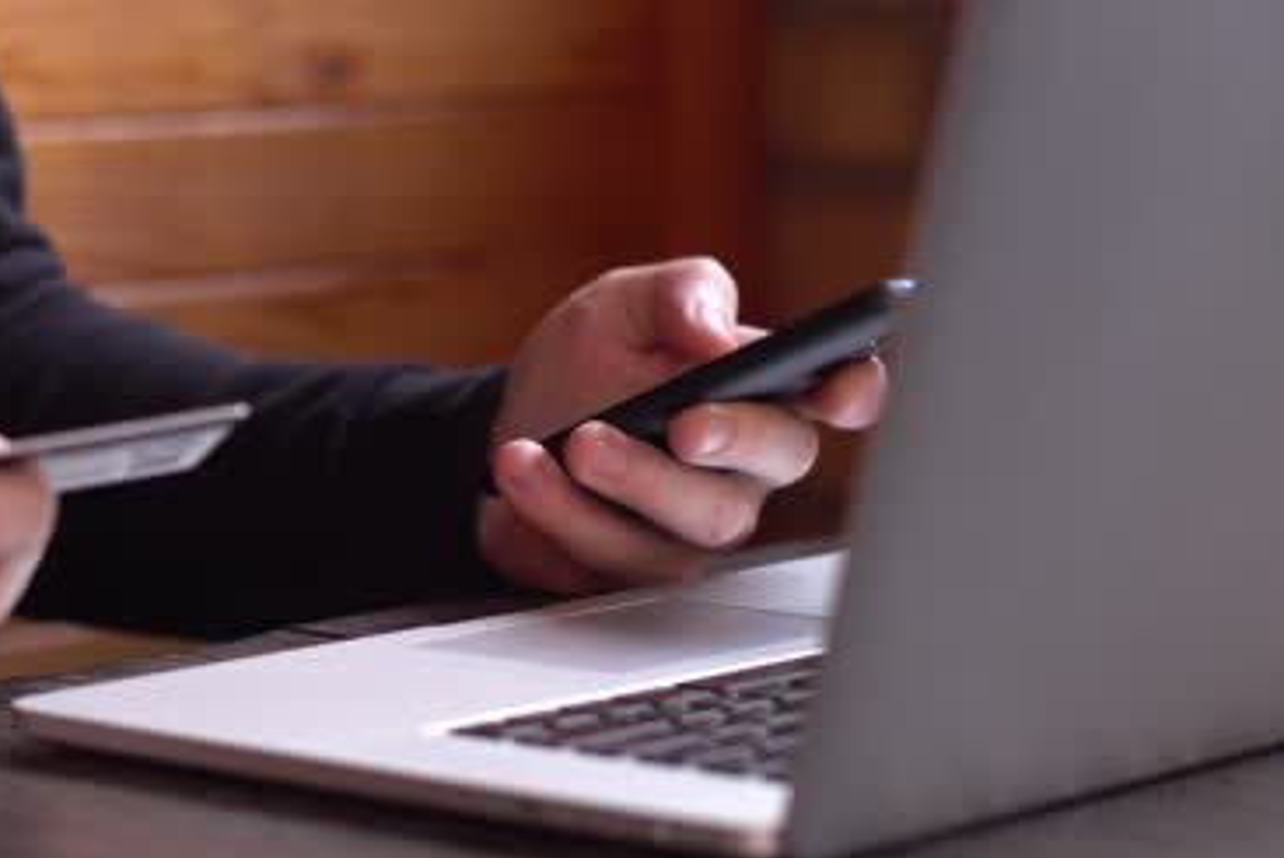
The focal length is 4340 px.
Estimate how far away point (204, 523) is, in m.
1.551
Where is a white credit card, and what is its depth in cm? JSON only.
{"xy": [99, 450], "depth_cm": 100.4}
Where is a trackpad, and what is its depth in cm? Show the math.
Location: (635, 635)
Edge pixels: (428, 646), (820, 625)
Apparent size = sqrt((820 - 428)^2 + (646 - 625)^2) = 393 px
Physical size ≈ 11.1 cm
Depth = focal length * physical size / apparent size = 4340 * 11.1 / 393 = 122.6 cm
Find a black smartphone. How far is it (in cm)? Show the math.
Location: (760, 365)
Edge pixels: (554, 453), (914, 288)
Apparent size = sqrt((914 - 554)^2 + (453 - 288)^2) = 396 px
Physical size ≈ 11.3 cm
Depth = focal length * physical size / apparent size = 4340 * 11.3 / 396 = 123.8 cm
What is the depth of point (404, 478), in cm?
148.0
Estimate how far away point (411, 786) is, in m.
1.052
